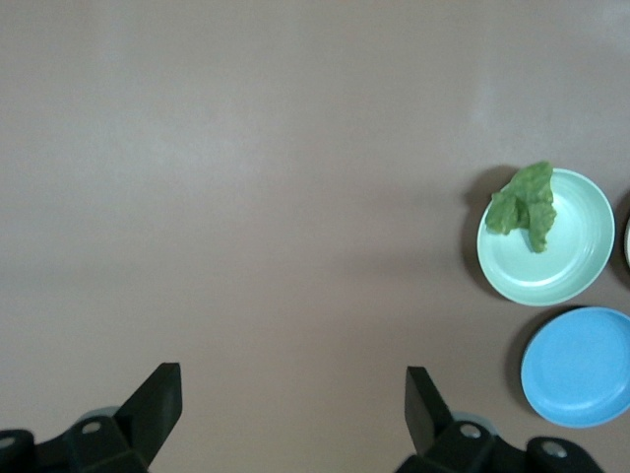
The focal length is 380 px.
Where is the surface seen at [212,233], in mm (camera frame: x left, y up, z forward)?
(156, 11, 561)

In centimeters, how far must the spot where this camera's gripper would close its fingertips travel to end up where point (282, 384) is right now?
47.1

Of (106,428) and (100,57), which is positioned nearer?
(106,428)

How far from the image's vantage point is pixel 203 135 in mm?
538

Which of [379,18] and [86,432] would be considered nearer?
[86,432]

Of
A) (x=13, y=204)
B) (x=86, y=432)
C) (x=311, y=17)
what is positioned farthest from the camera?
(x=13, y=204)

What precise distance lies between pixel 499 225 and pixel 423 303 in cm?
15.8

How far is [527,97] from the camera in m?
0.536

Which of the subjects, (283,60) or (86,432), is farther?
(283,60)

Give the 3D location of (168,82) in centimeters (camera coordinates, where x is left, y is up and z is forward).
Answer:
(20.7, 21.9, 52.5)

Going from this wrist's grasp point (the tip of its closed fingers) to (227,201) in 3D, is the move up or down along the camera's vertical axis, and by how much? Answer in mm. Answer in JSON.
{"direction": "up", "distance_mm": 119}

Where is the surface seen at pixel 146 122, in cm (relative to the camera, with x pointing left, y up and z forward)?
(24.2, 16.6, 53.4)

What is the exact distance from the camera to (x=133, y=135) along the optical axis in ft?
1.759

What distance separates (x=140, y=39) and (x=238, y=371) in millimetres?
499

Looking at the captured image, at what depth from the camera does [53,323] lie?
0.581m

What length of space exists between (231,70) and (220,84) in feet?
0.082

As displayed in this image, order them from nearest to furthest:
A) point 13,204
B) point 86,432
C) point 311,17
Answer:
point 86,432
point 311,17
point 13,204

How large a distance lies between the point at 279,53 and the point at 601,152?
485mm

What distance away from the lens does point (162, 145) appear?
539 millimetres

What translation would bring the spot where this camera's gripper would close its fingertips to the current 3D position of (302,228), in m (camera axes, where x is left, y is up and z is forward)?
(0.012, 0.081, 0.397)

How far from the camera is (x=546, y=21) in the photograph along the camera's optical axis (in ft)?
1.705

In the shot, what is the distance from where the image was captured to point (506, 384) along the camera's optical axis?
608 mm

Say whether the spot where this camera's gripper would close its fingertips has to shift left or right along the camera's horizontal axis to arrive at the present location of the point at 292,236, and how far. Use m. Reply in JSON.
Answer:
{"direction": "left", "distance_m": 0.027}

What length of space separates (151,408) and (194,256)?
46.1 centimetres

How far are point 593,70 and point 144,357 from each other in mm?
783

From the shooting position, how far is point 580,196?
54.6 centimetres

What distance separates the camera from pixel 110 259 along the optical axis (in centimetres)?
56.5
